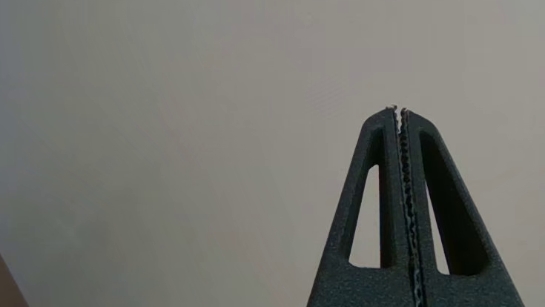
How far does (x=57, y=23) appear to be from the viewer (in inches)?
19.53

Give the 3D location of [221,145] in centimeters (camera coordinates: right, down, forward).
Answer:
(-5.4, -0.9, 54.8)

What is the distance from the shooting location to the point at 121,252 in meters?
0.70

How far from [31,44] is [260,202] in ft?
0.94

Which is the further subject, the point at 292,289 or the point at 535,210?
the point at 292,289

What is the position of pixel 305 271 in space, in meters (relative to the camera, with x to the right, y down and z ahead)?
(0.047, 0.158, 0.651)

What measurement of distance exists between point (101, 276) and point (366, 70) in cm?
50.6

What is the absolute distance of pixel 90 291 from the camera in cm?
76.7

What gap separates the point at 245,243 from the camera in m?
0.64

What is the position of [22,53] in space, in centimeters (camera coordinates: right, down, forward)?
(-24.6, -10.0, 52.8)

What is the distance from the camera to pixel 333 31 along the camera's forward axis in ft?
1.45

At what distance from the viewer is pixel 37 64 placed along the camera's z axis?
0.53 meters

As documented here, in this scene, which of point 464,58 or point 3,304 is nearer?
point 464,58

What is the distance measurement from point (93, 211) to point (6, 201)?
11.4 centimetres

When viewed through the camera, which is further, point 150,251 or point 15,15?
point 150,251

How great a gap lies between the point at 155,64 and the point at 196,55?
4.5 centimetres

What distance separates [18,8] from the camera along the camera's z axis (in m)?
0.50

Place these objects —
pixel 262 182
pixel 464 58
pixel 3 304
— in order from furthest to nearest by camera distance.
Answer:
pixel 3 304, pixel 262 182, pixel 464 58

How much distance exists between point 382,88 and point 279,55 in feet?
0.34

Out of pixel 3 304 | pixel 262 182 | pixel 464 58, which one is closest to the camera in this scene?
pixel 464 58

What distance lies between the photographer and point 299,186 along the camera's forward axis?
0.56 metres

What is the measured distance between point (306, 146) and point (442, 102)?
152 millimetres

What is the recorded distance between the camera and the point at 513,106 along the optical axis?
44.8 cm
